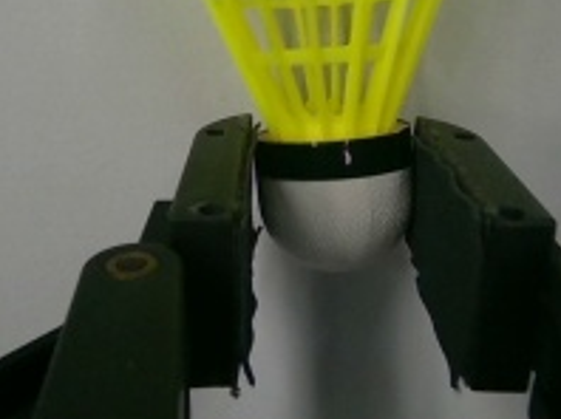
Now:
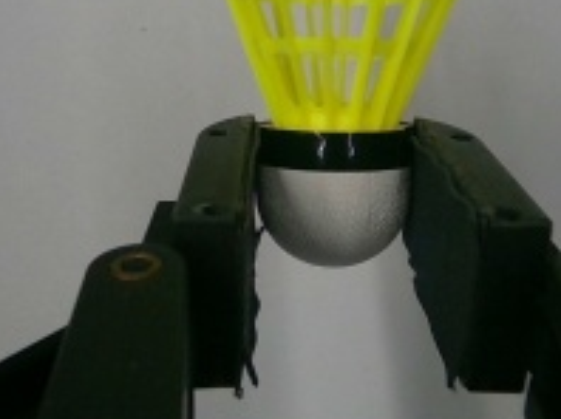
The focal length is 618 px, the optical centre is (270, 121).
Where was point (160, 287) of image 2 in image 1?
on the gripper
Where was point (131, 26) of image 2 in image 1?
out of view
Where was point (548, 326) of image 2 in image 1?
on the gripper
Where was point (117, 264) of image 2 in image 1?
on the gripper
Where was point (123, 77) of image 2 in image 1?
out of view
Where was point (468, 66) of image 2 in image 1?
out of view
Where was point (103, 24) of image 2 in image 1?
out of view
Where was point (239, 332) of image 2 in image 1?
on the gripper
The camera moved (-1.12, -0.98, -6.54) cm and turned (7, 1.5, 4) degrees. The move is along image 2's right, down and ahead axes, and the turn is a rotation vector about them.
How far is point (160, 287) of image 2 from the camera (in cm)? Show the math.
Match in image 1: it moves with the camera, so can't triangulate
Estimated depth: about 6.5 cm
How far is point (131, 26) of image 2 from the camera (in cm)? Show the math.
Match in image 1: out of view, so can't triangulate
Estimated depth: about 20.5 cm
